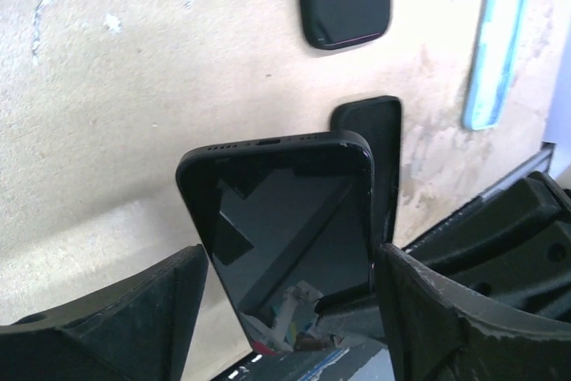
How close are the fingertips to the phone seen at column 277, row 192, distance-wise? 0.03 meters
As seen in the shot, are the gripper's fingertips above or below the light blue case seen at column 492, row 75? below
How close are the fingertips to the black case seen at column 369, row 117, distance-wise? 0.15 meters
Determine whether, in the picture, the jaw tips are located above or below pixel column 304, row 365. above
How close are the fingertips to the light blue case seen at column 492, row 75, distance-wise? 0.35 meters
